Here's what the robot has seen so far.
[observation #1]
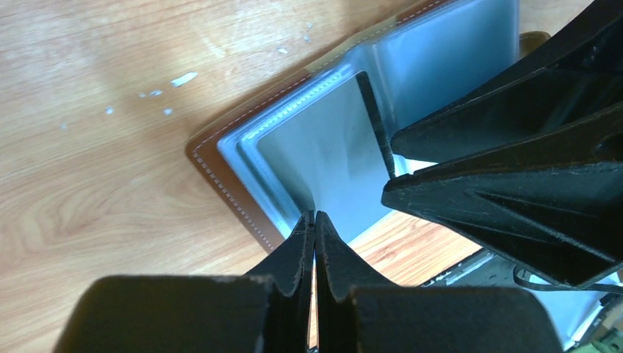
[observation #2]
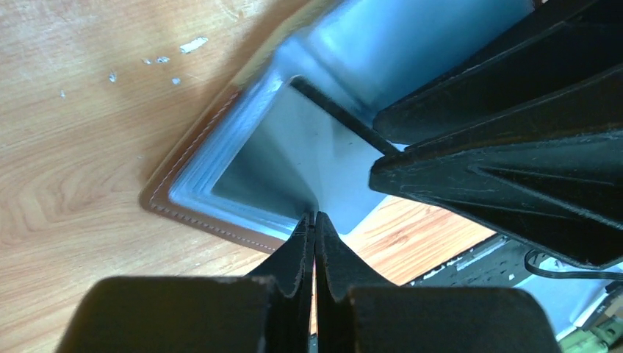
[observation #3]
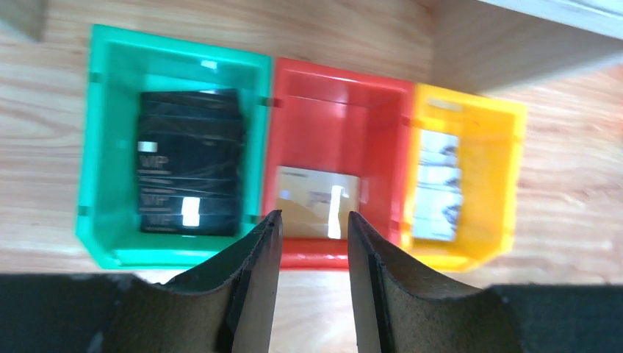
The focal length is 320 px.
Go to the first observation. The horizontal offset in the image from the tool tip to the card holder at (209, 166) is 4 cm to the left.
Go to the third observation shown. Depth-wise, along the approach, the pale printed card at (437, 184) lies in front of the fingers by 14 cm.
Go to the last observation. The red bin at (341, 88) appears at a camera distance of 27 cm.
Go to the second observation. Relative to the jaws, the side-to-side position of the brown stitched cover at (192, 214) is 5 cm to the left.
